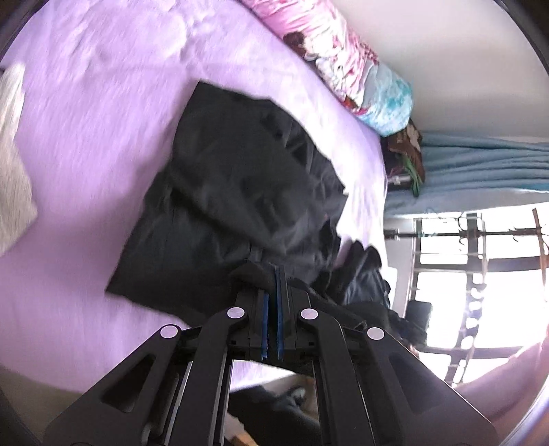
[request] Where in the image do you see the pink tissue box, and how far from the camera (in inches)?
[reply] This photo doesn't show any pink tissue box.
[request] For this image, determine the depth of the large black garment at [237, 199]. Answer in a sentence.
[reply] The z-distance from the camera to the large black garment at [237, 199] is 14.6 inches.
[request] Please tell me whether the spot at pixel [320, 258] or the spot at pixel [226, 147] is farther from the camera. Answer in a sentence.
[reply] Of the pair the spot at pixel [320, 258] and the spot at pixel [226, 147], the one farther out is the spot at pixel [320, 258].
